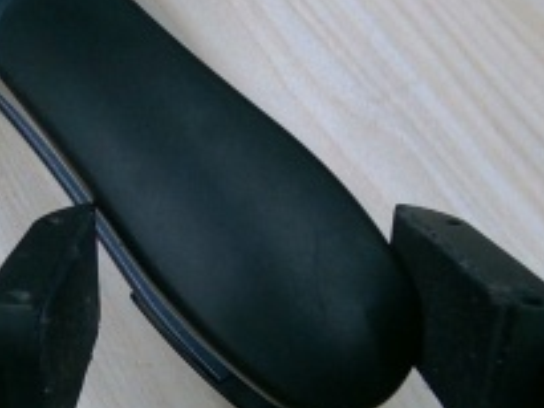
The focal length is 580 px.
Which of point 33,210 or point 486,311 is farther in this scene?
point 33,210

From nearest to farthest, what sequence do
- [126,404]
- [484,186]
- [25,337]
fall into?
[25,337], [126,404], [484,186]

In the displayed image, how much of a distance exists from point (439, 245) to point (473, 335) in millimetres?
15

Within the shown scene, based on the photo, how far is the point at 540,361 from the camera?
0.241 ft

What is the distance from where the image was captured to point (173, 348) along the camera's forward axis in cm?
17.1

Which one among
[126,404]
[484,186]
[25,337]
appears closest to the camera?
[25,337]

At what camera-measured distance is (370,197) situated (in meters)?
0.189

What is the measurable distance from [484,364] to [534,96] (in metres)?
0.150

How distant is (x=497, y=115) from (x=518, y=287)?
13.6 centimetres

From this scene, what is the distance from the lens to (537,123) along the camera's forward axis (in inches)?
7.87

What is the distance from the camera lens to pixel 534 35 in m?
0.208

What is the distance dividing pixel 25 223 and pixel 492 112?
156mm

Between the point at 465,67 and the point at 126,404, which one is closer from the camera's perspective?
the point at 126,404

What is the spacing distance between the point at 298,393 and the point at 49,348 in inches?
1.49

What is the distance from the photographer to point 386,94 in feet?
0.653

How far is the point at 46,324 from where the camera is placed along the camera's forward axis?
67 millimetres

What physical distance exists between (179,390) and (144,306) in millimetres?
27

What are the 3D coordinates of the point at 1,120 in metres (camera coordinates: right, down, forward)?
(-0.092, -0.029, 0.186)

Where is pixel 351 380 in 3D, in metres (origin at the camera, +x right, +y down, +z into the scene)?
(0.011, 0.026, 0.087)

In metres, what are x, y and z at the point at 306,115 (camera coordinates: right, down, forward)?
(0.011, -0.029, 0.195)

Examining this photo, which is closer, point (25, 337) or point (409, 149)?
point (25, 337)

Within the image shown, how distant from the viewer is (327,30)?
204mm

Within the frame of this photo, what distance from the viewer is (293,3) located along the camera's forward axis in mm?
206
